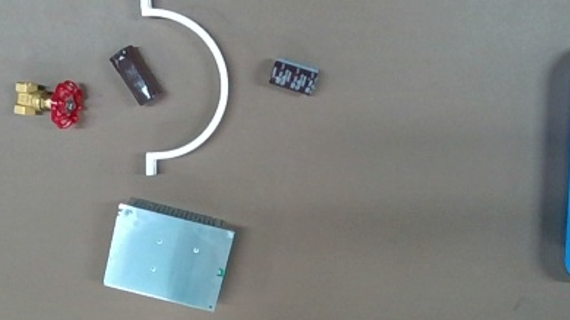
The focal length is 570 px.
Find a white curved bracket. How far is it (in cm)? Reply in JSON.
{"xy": [222, 86], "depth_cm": 61.1}
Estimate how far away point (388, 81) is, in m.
0.618
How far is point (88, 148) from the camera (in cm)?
64.9
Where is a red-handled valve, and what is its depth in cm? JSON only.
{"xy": [54, 101], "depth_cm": 60.0}
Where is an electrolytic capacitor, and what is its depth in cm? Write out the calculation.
Pixel: (135, 76)
Edges: (120, 49), (155, 102)
Apparent span = √((155 - 120)² + (102 - 49)²) = 64 px
Real span ≈ 6.7 cm
Distance from the camera = focal length · real span / apparent span = 570 · 6.7 / 64 = 59.7 cm
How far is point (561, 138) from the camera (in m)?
0.619
